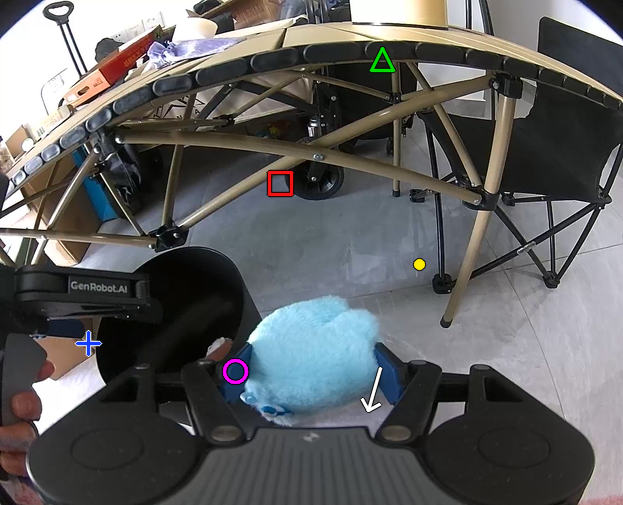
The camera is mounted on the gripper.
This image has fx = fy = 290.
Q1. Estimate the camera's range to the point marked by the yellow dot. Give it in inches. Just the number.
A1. 25.0

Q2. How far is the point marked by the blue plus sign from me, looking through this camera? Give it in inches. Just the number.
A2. 21.7

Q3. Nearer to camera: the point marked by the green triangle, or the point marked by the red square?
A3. point marked by the green triangle

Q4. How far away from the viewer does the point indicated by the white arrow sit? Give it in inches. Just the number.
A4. 18.1

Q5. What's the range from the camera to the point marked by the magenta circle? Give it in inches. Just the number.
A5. 4.1

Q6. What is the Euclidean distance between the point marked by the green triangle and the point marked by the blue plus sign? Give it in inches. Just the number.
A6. 31.2

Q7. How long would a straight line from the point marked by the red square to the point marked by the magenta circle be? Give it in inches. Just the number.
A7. 35.0

